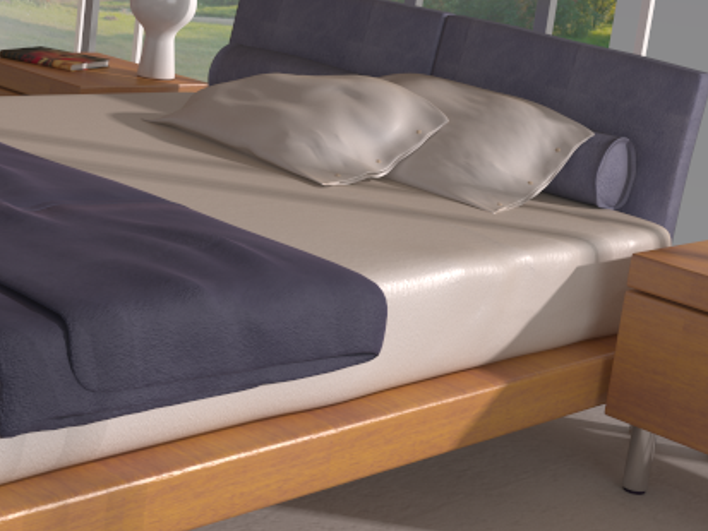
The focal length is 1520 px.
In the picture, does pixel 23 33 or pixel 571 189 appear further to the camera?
pixel 23 33

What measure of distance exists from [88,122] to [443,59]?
3.38 feet

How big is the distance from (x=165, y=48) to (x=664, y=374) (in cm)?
229

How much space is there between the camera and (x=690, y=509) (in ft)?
11.6

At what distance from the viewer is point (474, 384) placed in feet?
10.5

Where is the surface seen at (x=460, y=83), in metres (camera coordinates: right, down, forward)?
(0.29, -0.50, 4.16)

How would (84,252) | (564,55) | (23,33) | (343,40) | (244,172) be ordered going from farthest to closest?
(23,33), (343,40), (564,55), (244,172), (84,252)

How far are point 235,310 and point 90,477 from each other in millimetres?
374

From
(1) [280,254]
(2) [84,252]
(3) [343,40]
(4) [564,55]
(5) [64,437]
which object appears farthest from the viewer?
(3) [343,40]

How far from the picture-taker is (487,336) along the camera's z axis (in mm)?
3265

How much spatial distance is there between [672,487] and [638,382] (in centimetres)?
34

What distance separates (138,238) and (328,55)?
1.93 m

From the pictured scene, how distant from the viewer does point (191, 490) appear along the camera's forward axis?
2.61 m

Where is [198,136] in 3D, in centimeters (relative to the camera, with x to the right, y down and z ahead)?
(-42, -35, 411)

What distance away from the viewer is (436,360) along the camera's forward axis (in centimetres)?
315

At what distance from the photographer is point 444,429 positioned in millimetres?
3125

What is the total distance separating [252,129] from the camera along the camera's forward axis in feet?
12.8

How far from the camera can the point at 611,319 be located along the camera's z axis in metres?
3.64

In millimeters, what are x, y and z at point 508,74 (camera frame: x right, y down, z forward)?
(426, -529, 4199)

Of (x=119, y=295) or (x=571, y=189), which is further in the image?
(x=571, y=189)

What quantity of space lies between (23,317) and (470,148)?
1703mm

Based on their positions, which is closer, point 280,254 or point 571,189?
point 280,254

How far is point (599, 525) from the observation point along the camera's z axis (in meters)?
3.37
